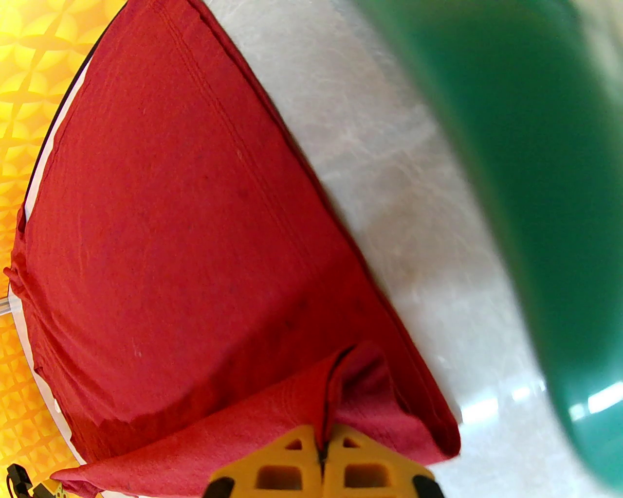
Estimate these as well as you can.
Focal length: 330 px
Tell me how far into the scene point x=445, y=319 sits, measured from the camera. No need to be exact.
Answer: about 0.12 metres
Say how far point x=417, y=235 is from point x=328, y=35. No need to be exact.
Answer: about 0.10 metres
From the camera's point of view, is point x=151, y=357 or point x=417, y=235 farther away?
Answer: point x=151, y=357
